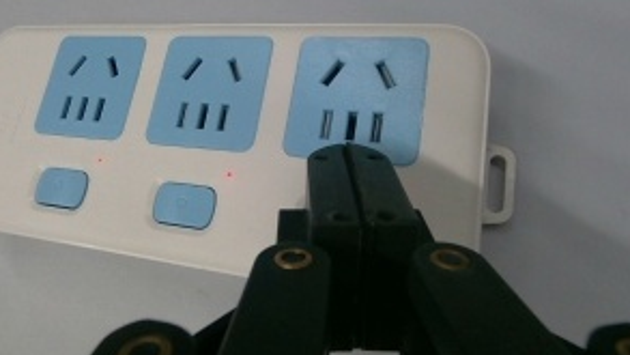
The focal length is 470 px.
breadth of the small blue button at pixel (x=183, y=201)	0.011 metres
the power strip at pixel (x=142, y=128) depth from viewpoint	0.135 metres
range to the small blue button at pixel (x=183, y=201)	0.124 metres
